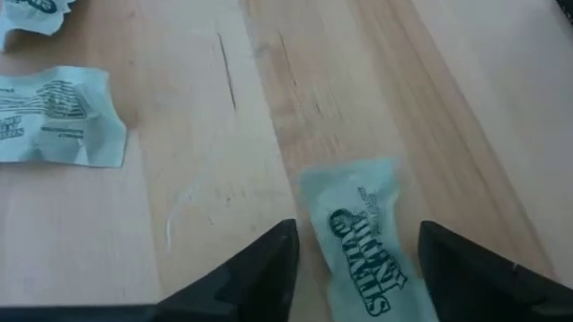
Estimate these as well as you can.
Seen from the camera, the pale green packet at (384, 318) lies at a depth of one hundred millimetres.
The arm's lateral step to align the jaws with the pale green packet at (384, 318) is seven millimetres right.
